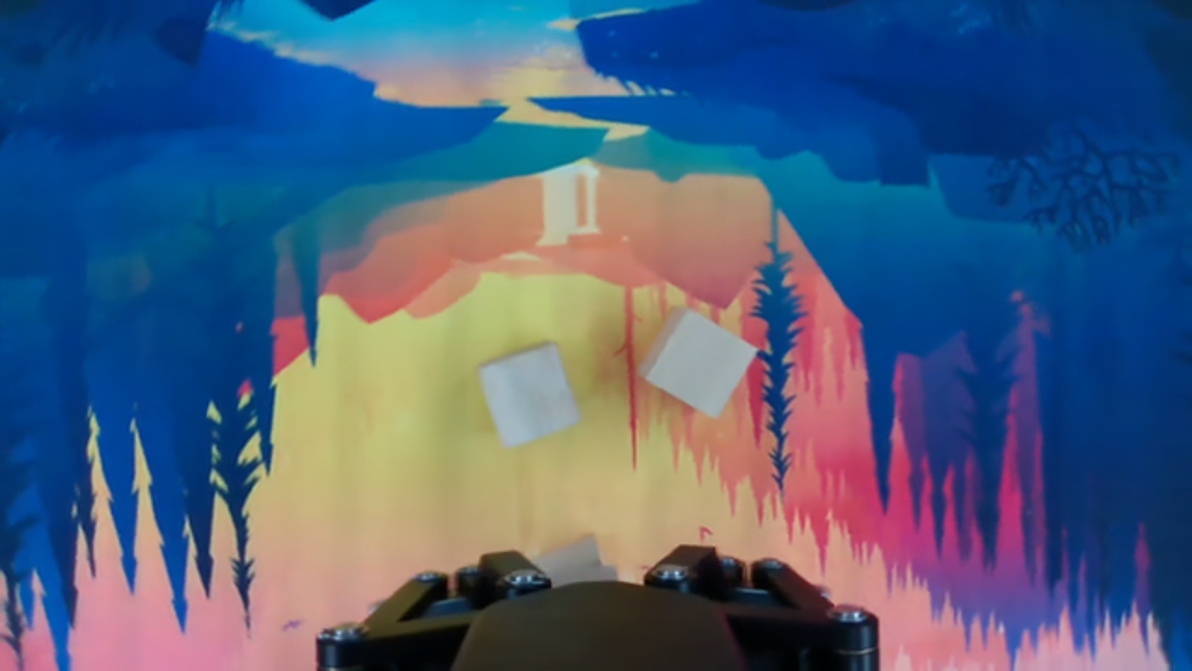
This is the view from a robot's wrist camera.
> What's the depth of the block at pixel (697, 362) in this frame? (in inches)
11.9 inches
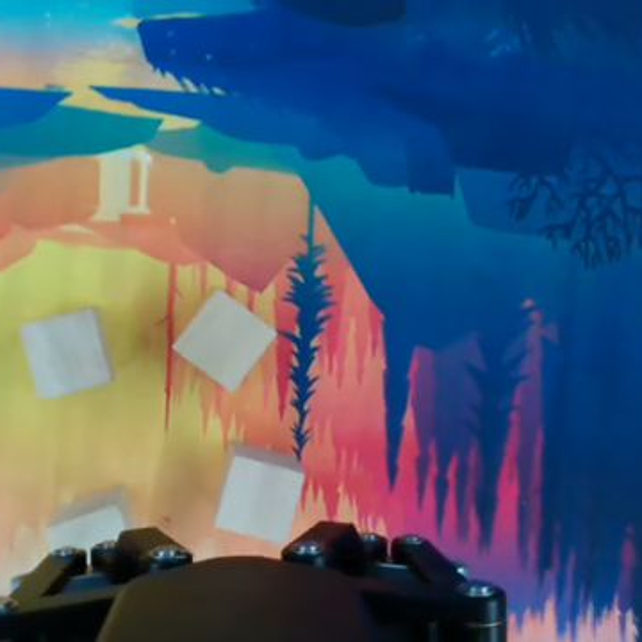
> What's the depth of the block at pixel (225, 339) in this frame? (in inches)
12.6 inches
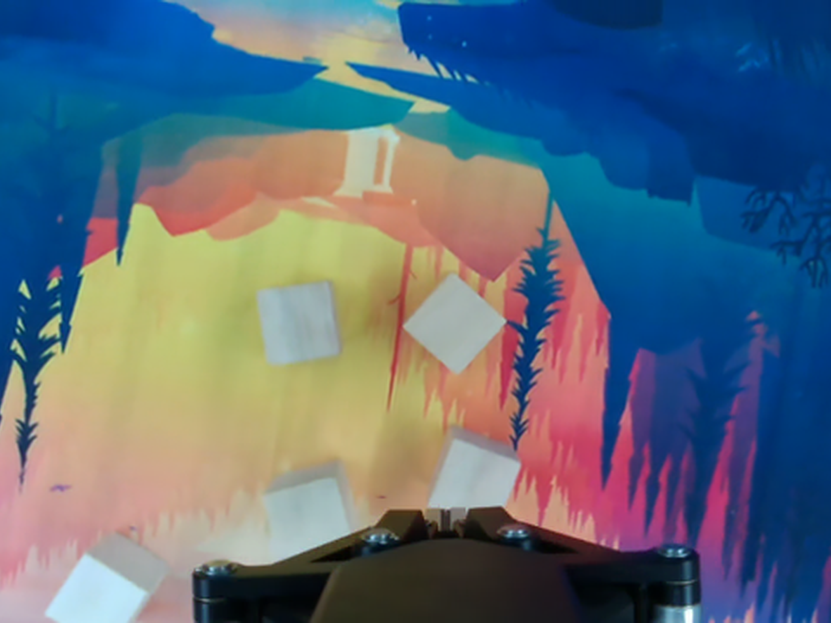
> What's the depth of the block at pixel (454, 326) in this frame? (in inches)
12.4 inches
